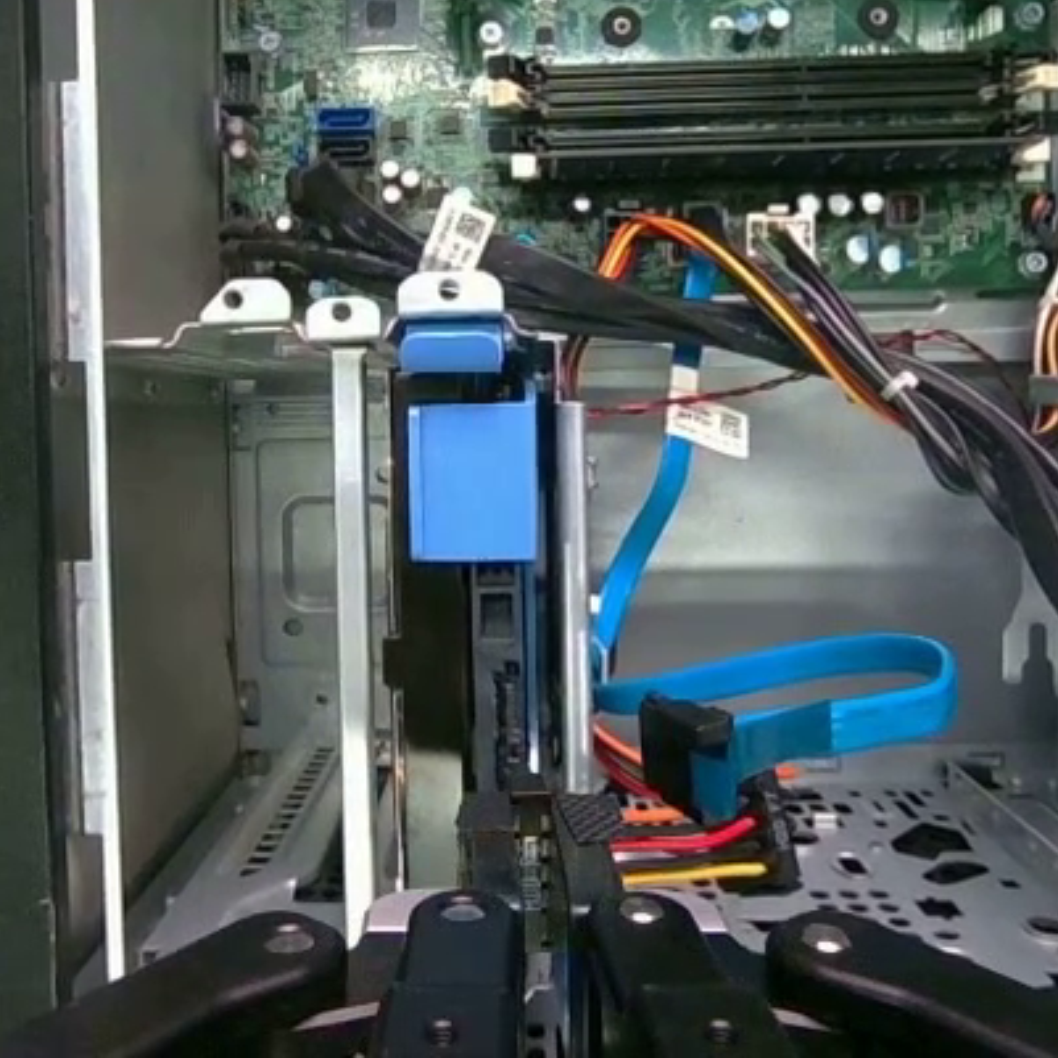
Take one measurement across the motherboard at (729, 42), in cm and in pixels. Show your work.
Actual size ≈ 24.5 cm
Endpoints: (225, 42), (1051, 42)
Size in the image = 1051 − 225 = 826 px
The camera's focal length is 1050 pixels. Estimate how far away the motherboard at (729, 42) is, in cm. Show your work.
Distance = focal length × actual size / size in the image = 1050 × 24.5 / 826 = 31.1 cm
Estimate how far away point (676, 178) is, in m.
0.306
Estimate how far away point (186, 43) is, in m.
0.279
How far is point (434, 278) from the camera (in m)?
0.174
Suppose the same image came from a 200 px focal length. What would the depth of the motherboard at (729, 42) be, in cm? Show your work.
Distance = focal length × actual size / size in the image = 200 × 24.5 / 826 = 5.9 cm
